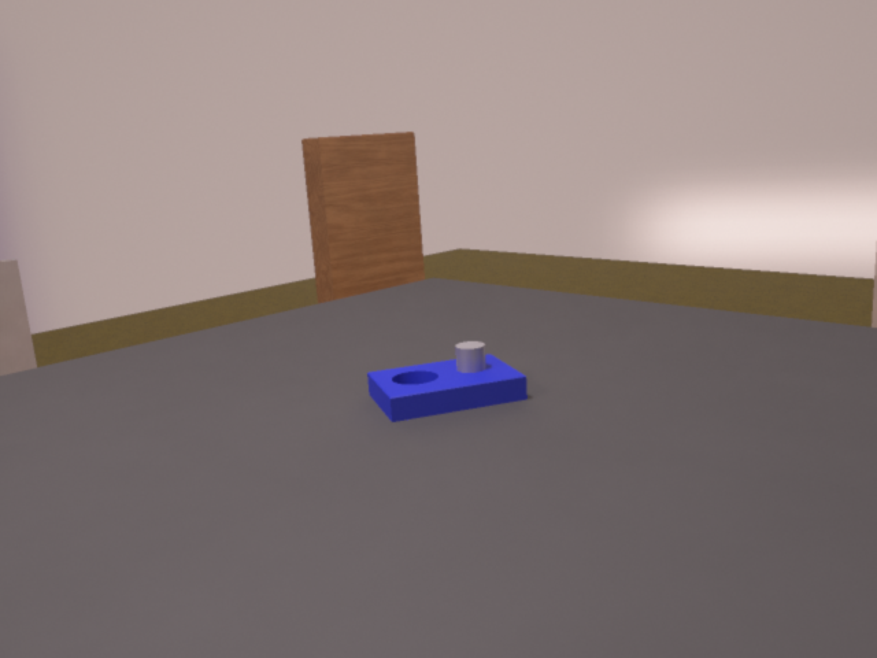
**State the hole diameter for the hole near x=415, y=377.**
2.1 centimeters

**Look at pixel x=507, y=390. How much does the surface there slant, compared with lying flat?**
90 degrees

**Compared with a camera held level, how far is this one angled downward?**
13 degrees

